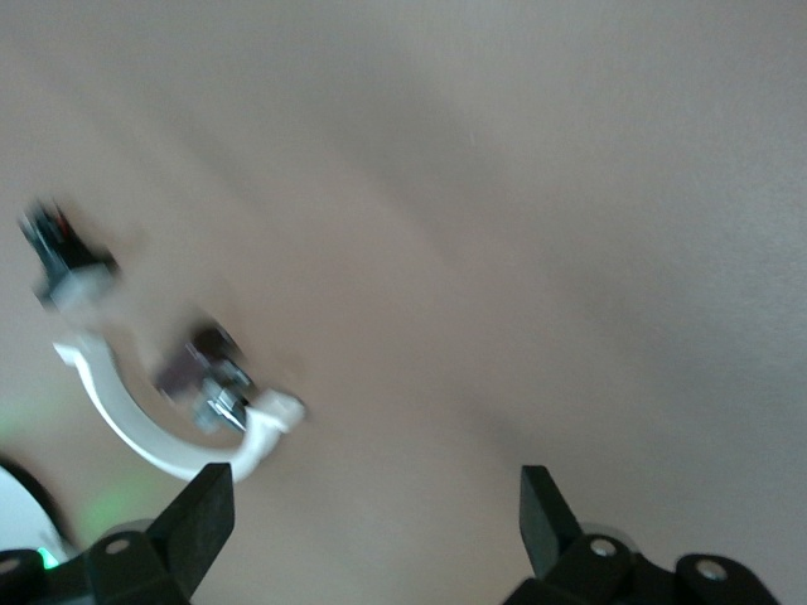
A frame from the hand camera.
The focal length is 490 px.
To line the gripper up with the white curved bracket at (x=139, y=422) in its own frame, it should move 20.9 cm left and 5.2 cm down.
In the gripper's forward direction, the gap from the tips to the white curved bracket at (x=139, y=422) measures 22.7 cm.
